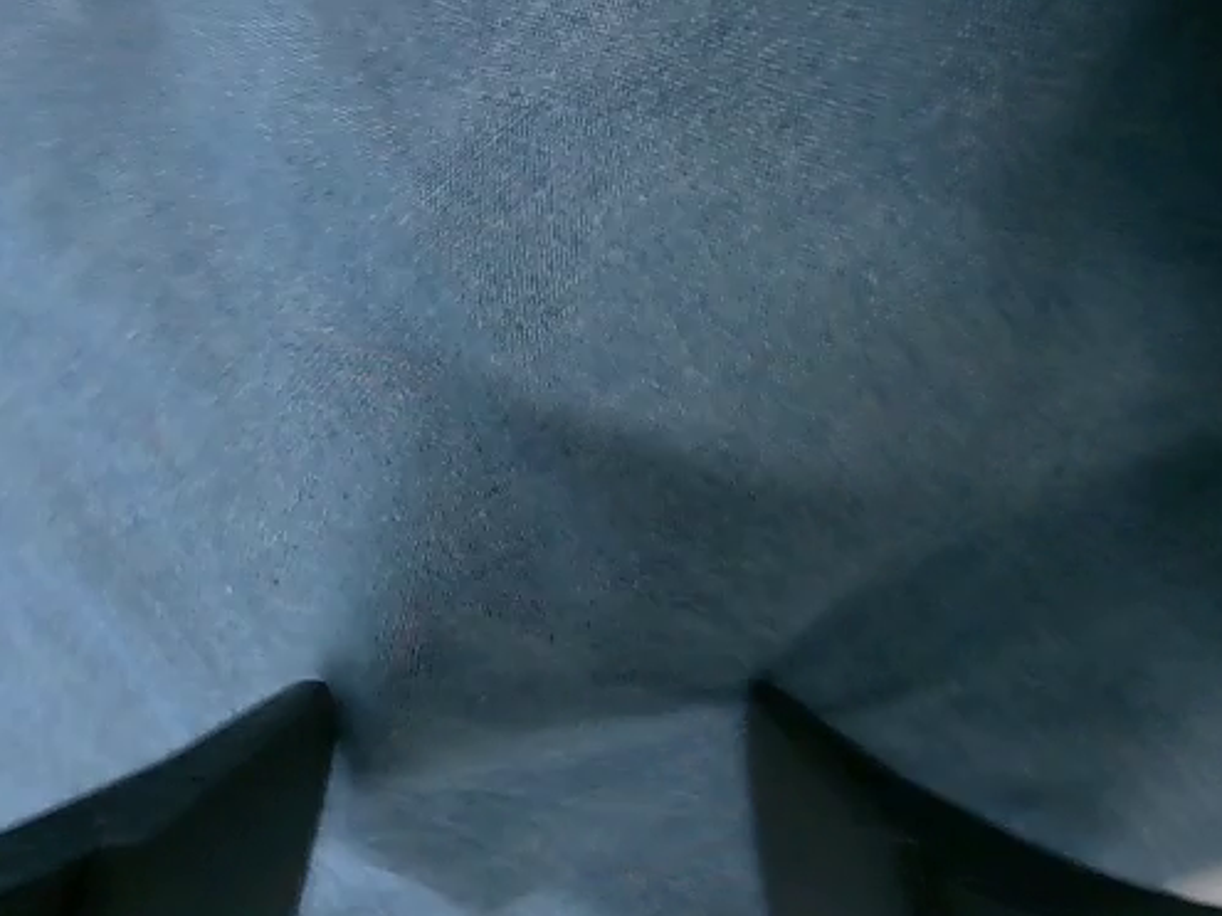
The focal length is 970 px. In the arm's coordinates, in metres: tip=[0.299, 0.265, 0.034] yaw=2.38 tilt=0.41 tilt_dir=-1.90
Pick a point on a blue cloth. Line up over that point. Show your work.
Blue cloth: pixel (532, 369)
Going straight down, the gripper lands at: (535, 705)
Gap right in the picture ≈ 0.001 m
Gap up in the picture ≈ 0.052 m
Picture right, in the arm's axes = (cos(yaw), sin(yaw)) = (cos(2.38), sin(2.38)) = (-0.724, 0.690)
Picture up, in the arm's axes = (-sin(yaw), cos(yaw)) = (-0.690, -0.724)
Move = gap right · picture right + gap up · picture up = 0.001 · (-0.724, 0.690) + 0.052 · (-0.690, -0.724) = (-0.037, -0.037) m
New position = tip + move = (0.299, 0.265) + (-0.037, -0.037) = (0.262, 0.228) m
Distance to move = √((-0.037)² + (-0.037)²) = 0.052 m
Lined up before moving (within 0.02 m)? 0.052 ≥ 0.02, so no
